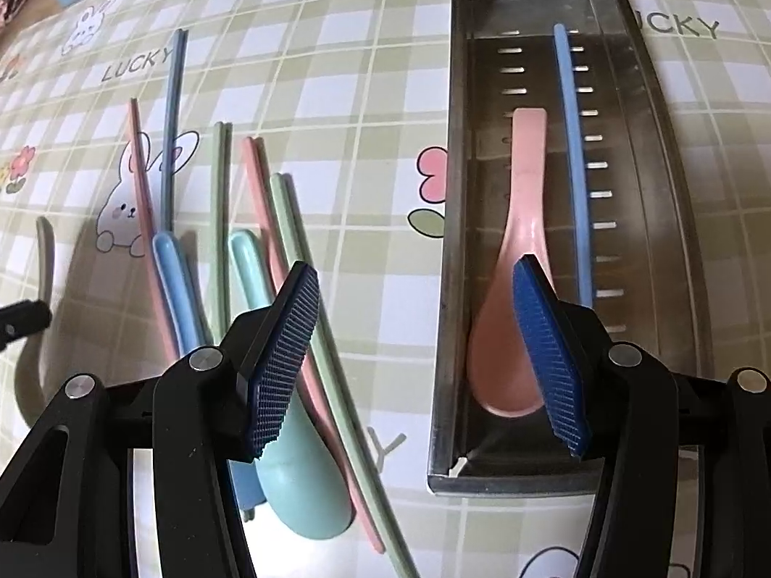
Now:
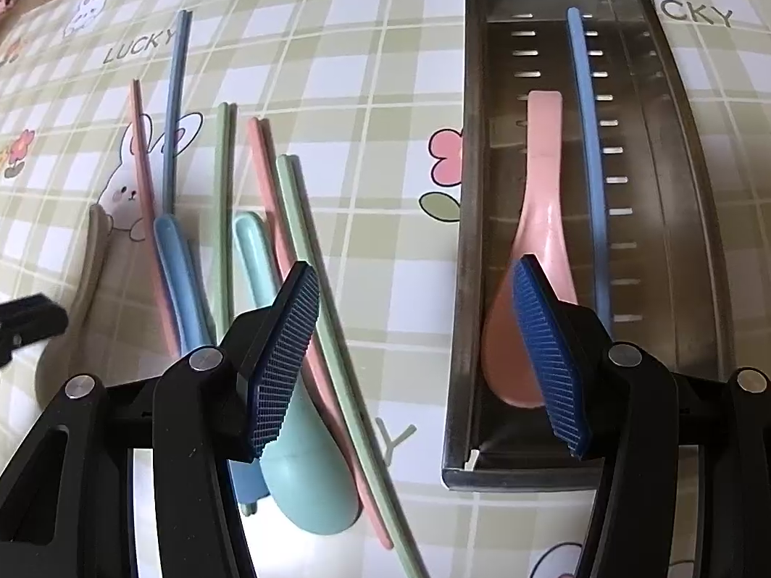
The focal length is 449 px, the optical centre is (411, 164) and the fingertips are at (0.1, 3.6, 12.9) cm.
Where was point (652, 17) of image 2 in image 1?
[634, 31]
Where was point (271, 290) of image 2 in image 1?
[266, 304]
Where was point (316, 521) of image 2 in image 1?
[311, 526]
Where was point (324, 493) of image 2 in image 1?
[318, 500]
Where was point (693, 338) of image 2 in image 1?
[673, 347]
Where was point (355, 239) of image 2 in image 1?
[346, 255]
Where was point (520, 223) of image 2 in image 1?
[505, 237]
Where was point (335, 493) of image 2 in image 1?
[329, 500]
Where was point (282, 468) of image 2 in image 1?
[277, 475]
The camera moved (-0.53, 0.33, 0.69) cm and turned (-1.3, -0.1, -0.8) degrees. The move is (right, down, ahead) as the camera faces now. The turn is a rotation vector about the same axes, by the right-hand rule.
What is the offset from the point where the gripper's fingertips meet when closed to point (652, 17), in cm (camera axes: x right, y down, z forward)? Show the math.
In image 1: (634, 31)
Lens distortion: too large to triangulate
Depth by eye ~ 18.8 cm
Right of the camera ~ 11.8 cm
Down from the camera ~ -7.2 cm
From the fingertips = (right, down, depth) - fingertips = (11.8, -7.2, 18.8) - (0.1, 3.6, 12.9) = (11.7, -10.8, 5.9) cm
Would closing now pinch that exact spot? no
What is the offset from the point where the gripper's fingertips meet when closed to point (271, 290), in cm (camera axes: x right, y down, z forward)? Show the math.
In image 1: (266, 304)
Lens distortion: small
Without the rotation = (266, 304) rotated by (1.3, 0.1, 0.8) degrees = (266, 291)
Disparity in x = 266 - 271 = -5 px, too small to triangulate
Depth by eye ~ 19.0 cm
Right of the camera ~ -6.3 cm
Down from the camera ~ 5.7 cm
From the fingertips = (right, down, depth) - fingertips = (-6.3, 5.7, 19.0) - (0.1, 3.6, 12.9) = (-6.4, 2.1, 6.1) cm
Would closing now pinch that exact spot? no
